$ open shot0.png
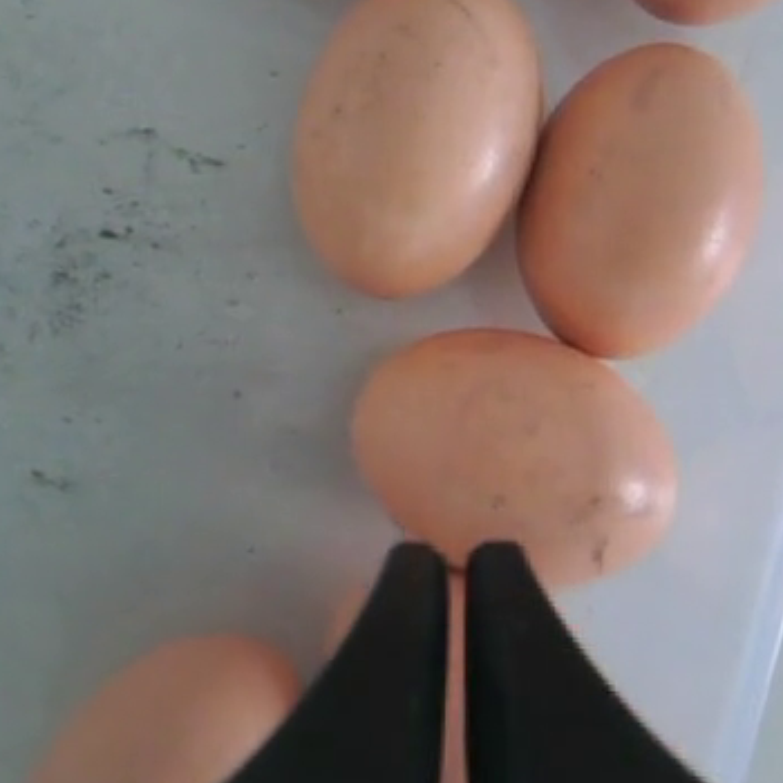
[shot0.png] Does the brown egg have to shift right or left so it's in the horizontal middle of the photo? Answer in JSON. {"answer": "left"}
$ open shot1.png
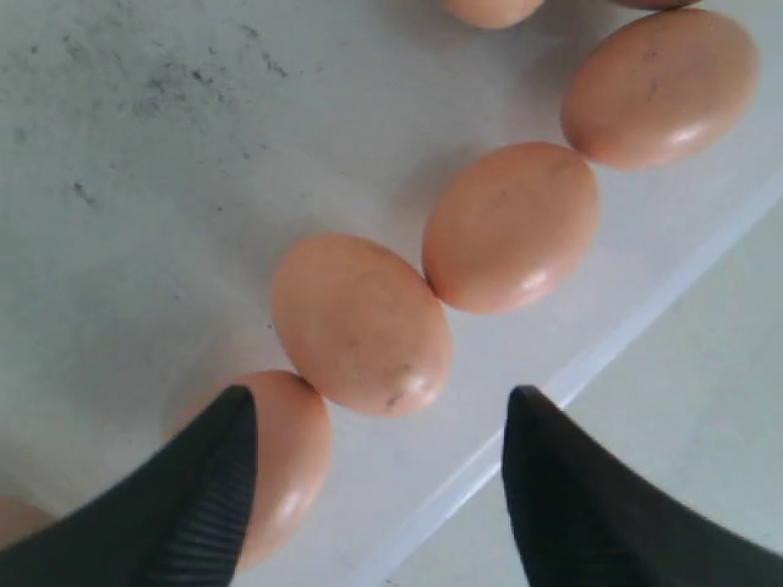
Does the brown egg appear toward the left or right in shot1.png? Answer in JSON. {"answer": "right"}
